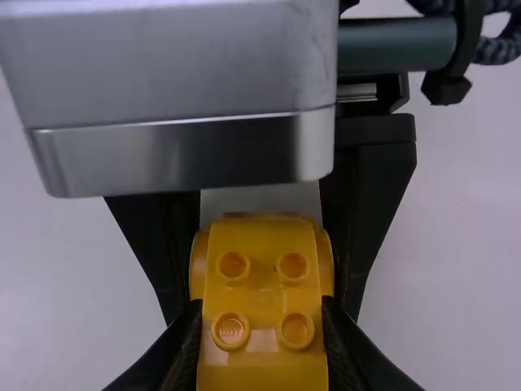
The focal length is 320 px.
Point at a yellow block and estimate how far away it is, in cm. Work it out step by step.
Position in the image: (266, 265)
Opposite edges: (203, 302), (320, 302)
Apparent size = 320 - 203 = 117 px
Actual size: about 3.2 cm
Distance from the camera = focal length * actual size / apparent size = 320 * 3.2 / 117 = 8.8 cm
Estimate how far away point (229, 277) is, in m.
0.090
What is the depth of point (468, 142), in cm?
18.9
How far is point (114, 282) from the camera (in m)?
0.153
